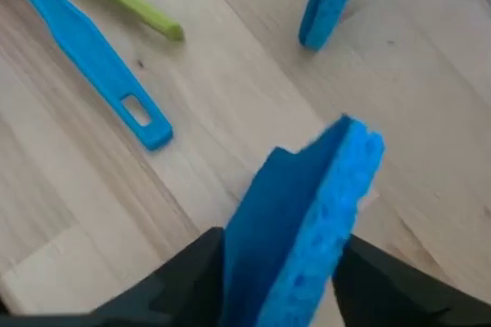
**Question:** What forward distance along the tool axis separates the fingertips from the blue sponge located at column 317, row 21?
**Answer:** Approx. 10.2 centimetres

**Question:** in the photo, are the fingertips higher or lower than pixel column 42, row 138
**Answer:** Lower

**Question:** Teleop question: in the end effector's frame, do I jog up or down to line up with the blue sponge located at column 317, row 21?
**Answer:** Up

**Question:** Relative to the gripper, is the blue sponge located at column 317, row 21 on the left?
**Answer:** No

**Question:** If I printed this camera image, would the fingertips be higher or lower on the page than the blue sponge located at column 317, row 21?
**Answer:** Lower

